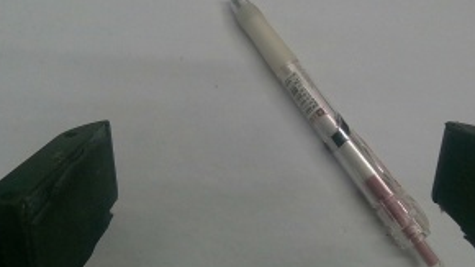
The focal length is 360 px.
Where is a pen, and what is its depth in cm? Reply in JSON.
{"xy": [400, 213], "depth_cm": 13.0}
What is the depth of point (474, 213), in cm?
8.4
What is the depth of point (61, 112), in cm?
13.6
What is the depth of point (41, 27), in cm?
15.6
